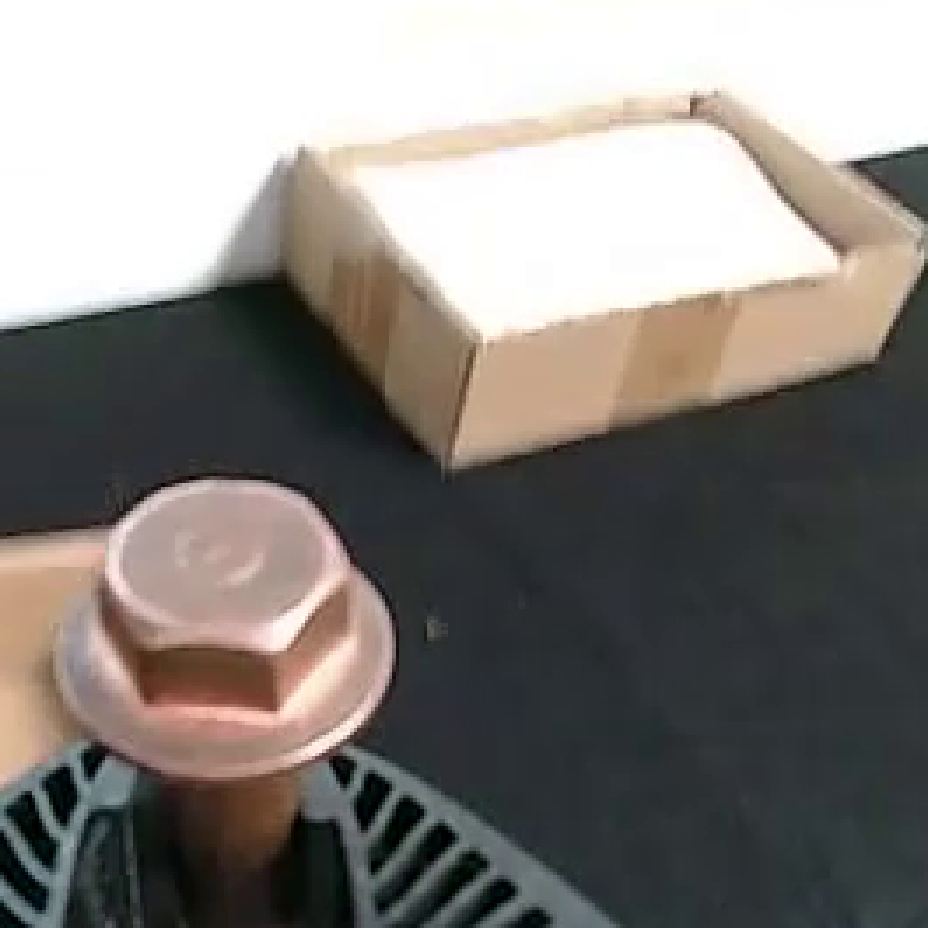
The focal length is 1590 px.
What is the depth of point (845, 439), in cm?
50.9
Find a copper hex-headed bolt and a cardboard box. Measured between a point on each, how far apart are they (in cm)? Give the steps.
Copper hex-headed bolt: at (225, 653), depth ≈ 9.9 cm
Cardboard box: at (474, 397), depth ≈ 43.4 cm
Gap across the image ≈ 5.5 cm
Depth gap = 43.4 − 9.9 = 33.5 cm
Straight-line distance = √(gap across the image² + depth gap²) = √(5.5² + 33.5²) = 33.9 cm
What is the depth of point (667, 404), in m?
0.487
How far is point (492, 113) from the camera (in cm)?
51.8
